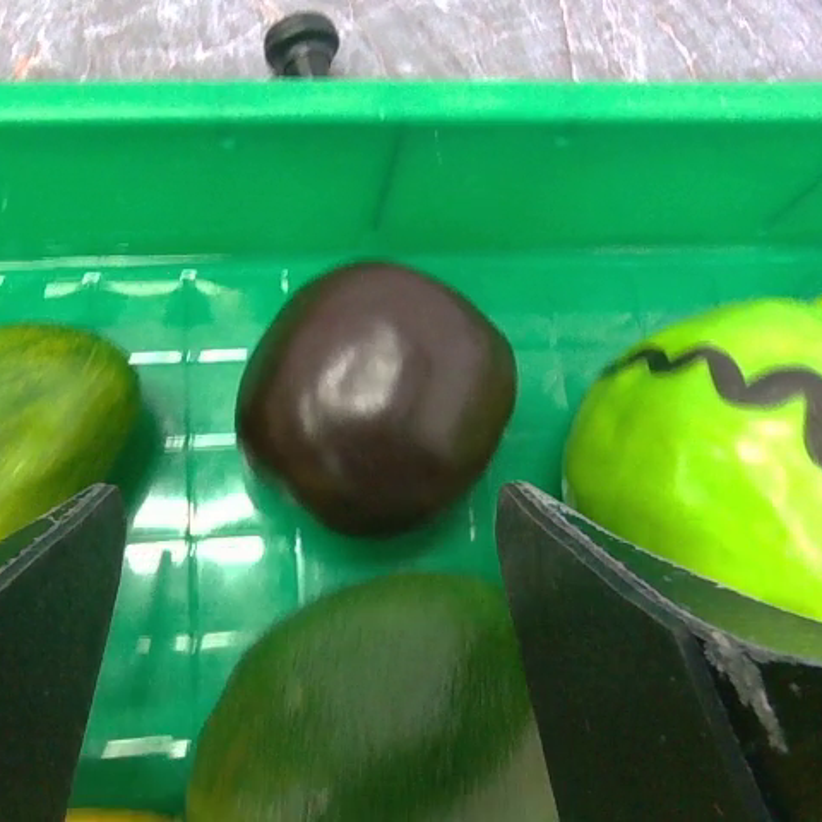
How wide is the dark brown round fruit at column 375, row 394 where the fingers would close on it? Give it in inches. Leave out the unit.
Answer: 2.3
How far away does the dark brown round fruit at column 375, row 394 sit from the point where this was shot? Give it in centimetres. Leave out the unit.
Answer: 15.6
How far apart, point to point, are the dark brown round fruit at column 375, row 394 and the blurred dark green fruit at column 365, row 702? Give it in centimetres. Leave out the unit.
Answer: 6.1
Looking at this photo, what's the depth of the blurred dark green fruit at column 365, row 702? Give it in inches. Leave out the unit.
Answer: 5.4
